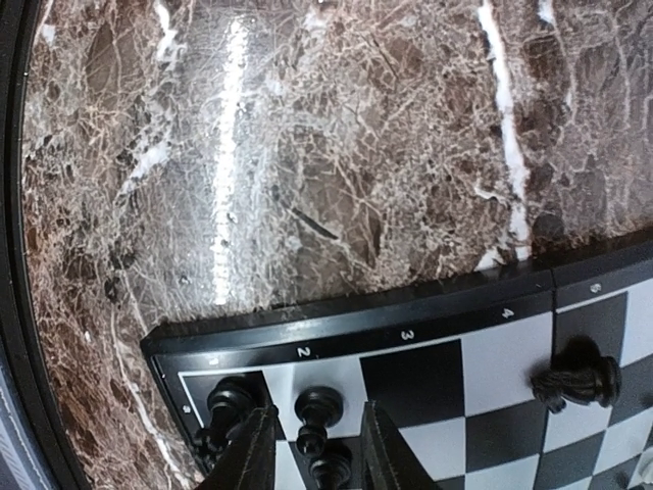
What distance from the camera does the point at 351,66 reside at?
0.327 ft

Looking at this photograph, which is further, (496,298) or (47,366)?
(47,366)

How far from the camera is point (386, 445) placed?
2.83 inches

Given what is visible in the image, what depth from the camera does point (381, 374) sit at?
0.103 meters

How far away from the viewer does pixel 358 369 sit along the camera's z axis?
103 mm

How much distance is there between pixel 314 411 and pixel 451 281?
2.36 inches

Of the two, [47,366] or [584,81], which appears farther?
[47,366]

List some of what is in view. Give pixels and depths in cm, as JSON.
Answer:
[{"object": "knight", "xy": [576, 383], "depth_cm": 8.6}, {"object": "black pawn", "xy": [316, 406], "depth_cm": 10.3}, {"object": "board", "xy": [408, 311], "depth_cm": 9.8}]

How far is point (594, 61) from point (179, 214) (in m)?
0.161

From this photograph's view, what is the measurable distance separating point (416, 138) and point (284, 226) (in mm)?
51

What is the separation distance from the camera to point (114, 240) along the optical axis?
124 mm

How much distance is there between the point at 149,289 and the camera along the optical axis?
126 mm

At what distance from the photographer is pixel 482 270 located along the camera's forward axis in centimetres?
10.7

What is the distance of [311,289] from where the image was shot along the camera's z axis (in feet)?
0.383

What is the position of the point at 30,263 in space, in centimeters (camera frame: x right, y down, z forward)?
(-14.3, 0.9, 13.4)

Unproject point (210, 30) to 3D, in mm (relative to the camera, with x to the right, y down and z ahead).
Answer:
(-37, -75, 102)

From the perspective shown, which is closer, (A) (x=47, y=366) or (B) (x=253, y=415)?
(B) (x=253, y=415)

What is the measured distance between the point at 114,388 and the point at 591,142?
0.226m
